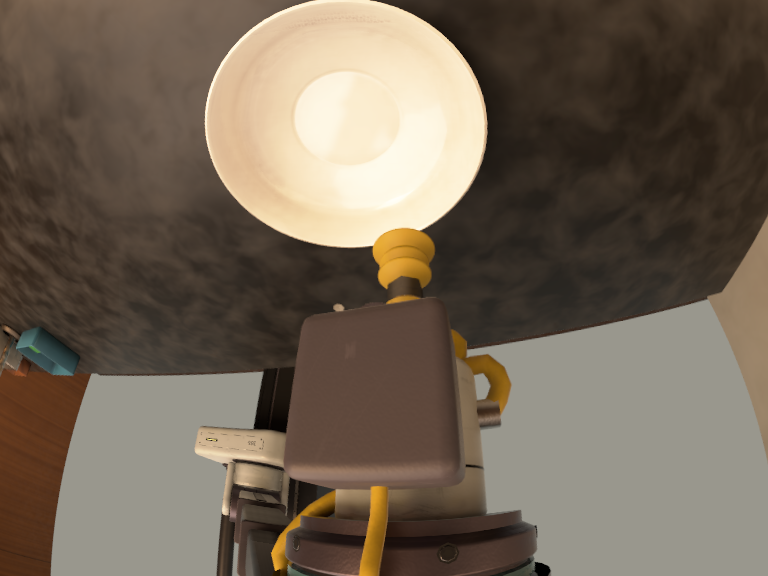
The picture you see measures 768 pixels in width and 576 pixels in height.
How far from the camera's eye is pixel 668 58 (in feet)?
0.44

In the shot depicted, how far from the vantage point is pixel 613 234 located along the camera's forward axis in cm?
26.7

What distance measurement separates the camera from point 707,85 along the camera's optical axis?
137 millimetres

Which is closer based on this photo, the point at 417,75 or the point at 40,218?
the point at 417,75

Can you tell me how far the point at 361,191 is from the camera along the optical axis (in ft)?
0.75

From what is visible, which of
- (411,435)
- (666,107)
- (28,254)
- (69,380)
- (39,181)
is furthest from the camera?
(69,380)

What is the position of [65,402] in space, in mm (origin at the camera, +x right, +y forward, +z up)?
(-3691, 2495, -1327)

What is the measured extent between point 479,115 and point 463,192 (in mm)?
51

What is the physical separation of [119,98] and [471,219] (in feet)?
0.96

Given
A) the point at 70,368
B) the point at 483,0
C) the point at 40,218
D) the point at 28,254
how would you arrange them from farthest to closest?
the point at 70,368
the point at 28,254
the point at 40,218
the point at 483,0

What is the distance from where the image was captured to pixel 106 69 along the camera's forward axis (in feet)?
0.47

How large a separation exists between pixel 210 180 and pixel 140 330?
339 mm

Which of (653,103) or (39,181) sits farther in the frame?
(39,181)

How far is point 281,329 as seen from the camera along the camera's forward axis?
39.9 centimetres

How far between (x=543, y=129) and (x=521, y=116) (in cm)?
2.0

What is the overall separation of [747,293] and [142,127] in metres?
2.62

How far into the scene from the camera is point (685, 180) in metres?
0.21

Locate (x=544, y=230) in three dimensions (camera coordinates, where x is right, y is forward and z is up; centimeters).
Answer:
(14.0, 26.9, 5.0)

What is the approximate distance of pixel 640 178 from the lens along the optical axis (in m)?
0.21

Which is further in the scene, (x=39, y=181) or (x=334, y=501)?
(x=39, y=181)

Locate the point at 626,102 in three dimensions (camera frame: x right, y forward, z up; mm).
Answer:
(170, 168, 130)

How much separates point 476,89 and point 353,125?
0.272 feet

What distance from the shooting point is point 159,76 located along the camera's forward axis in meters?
0.16
